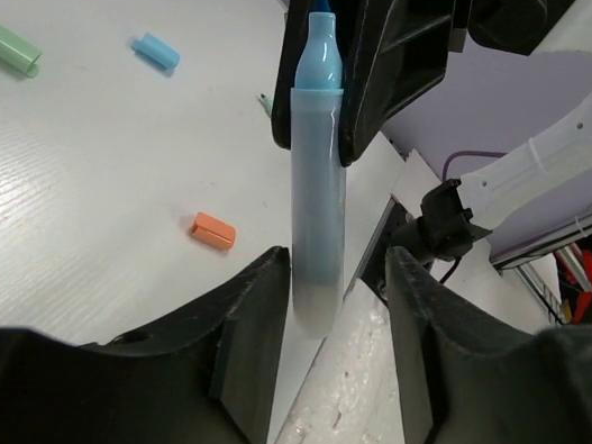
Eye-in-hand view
Estimate the light-blue marker at 317,97's real width, not how big it looks in the image. (Unit: millimeters) Roughly is fine.
15 millimetres
I need the length of the light-blue marker at 317,97.
A: 98 millimetres B: 158 millimetres
A
What distance is the light-blue marker at 317,97 from the camera at?
A: 69 millimetres B: 197 millimetres C: 117 millimetres
C
